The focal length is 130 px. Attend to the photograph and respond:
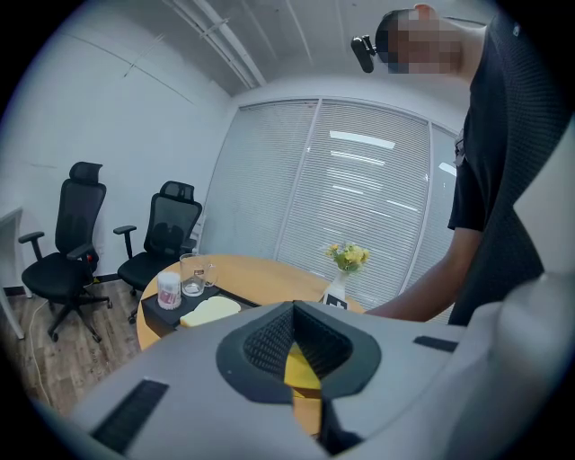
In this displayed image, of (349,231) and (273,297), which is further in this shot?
(349,231)

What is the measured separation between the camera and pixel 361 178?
96.8 centimetres

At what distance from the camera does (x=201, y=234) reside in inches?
60.53

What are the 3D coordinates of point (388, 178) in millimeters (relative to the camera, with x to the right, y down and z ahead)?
(791, -419, 894)

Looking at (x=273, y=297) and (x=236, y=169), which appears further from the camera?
(x=236, y=169)

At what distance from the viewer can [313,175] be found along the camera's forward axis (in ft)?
3.614

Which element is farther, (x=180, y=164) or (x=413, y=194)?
(x=180, y=164)

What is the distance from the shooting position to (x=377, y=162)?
0.919m

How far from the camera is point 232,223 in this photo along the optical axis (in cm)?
138.4

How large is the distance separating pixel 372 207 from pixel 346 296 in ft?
2.237

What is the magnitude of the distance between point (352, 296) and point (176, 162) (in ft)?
7.255

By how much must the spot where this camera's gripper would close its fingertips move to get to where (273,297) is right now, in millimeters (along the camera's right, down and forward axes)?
(-76, 245, 455)

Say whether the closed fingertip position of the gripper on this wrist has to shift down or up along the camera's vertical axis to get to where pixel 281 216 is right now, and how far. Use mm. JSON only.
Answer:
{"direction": "up", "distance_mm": 178}

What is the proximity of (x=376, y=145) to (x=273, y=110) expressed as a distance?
1185 millimetres

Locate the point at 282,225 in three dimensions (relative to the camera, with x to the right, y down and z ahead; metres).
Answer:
(-0.056, -0.045, 1.185)

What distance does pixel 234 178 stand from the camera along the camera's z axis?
1391 mm

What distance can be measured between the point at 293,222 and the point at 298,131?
2.958ft

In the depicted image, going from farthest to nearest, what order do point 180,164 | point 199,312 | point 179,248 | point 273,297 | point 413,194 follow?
point 180,164, point 179,248, point 413,194, point 273,297, point 199,312

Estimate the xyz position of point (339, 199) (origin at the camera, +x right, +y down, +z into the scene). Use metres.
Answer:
(0.401, -0.257, 1.030)

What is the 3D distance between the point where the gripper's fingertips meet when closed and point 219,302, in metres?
0.316

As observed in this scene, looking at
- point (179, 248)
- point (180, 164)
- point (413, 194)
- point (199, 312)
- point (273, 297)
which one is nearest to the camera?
point (199, 312)

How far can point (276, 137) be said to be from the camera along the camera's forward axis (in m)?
1.229

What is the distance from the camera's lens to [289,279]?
2.644 ft

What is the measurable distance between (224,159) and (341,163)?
1347mm

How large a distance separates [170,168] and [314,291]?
1.827 m

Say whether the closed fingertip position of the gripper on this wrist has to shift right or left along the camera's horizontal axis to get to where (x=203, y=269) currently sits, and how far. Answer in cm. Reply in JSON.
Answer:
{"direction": "left", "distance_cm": 22.8}

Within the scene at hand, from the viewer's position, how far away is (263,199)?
1.257 meters
